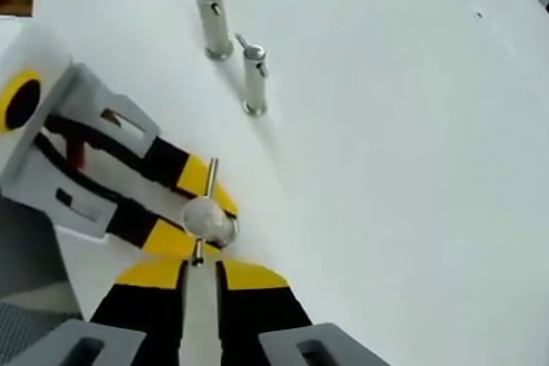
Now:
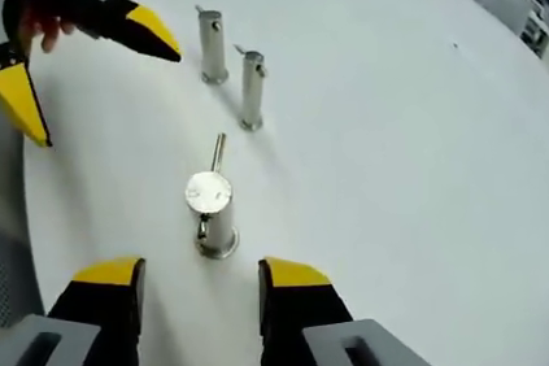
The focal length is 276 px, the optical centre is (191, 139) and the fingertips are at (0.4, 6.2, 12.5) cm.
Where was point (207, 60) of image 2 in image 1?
[208, 38]
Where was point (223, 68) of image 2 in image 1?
[228, 41]
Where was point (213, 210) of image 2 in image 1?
[205, 235]
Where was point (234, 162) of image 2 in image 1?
[235, 154]
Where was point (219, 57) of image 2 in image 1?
[222, 35]
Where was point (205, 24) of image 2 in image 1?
[204, 5]
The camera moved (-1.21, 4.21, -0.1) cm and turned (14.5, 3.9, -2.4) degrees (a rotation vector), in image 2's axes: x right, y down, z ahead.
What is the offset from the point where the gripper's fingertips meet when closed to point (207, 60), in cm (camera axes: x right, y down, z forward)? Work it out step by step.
In image 1: (208, 38)
Lens distortion: small
Without the rotation = (208, 38) rotated by (-14.5, -3.9, 2.4) degrees = (191, 112)
Parallax in y = 112 - 60 = 52 px
Pixels from centre = 112 - 139 = -27 px
Depth = (focal length * move down - pixels from centre * move ahead) / parallax = (276 * 4.21 - (-27) * (-0.1)) / 52 = (1161.96 - 2.7) / 52 = 1159.26 / 52 = 22.3 cm
Right of the camera ~ 1.3 cm
Down from the camera ~ -6.6 cm
From the fingertips = (right, down, depth) - fingertips = (1.3, -6.6, 22.3) - (0.4, 6.2, 12.5) = (0.9, -12.8, 9.8) cm
Between the fingers? no
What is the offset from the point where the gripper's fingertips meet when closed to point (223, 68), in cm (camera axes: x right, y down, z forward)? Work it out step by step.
In image 1: (228, 41)
Lens distortion: small
Without the rotation = (228, 41) rotated by (-14.5, -3.9, 2.4) degrees = (210, 116)
Parallax in y = 116 - 68 = 48 px
Pixels from centre = 116 - 139 = -23 px
Depth = (focal length * move down - pixels from centre * move ahead) / parallax = (276 * 4.21 - (-23) * (-0.1)) / 48 = (1161.96 - 2.3) / 48 = 1159.66 / 48 = 24.2 cm
Right of the camera ~ 2.9 cm
Down from the camera ~ -6.5 cm
From the fingertips = (right, down, depth) - fingertips = (2.9, -6.5, 24.2) - (0.4, 6.2, 12.5) = (2.5, -12.7, 11.7) cm
Between the fingers? no
